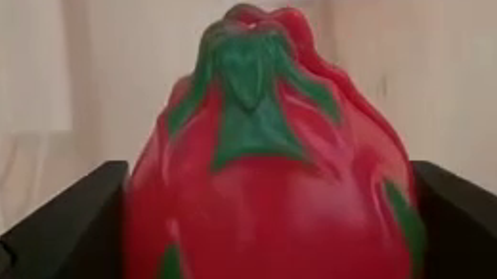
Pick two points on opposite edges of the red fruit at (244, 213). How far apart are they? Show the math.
Actual span ≈ 4.1 cm
Edges: (125, 213), (417, 213)
Span in the image = 417 - 125 = 292 px
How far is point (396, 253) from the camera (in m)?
0.080
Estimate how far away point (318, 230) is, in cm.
7.6
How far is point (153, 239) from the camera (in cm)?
8.3
